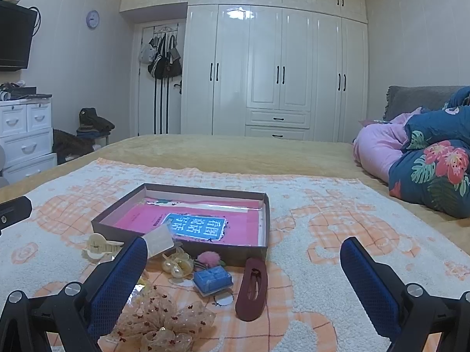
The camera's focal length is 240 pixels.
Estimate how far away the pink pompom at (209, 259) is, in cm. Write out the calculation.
Real size ~ 3.3 cm
Edges: (196, 259), (220, 259)
Size in the image = 220 - 196 = 24 px
Distance from the camera = focal length * real size / size in the image = 240 * 3.3 / 24 = 33.0 cm
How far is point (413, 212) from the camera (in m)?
0.522
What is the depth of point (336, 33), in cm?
249.1
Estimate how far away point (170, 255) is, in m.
0.313
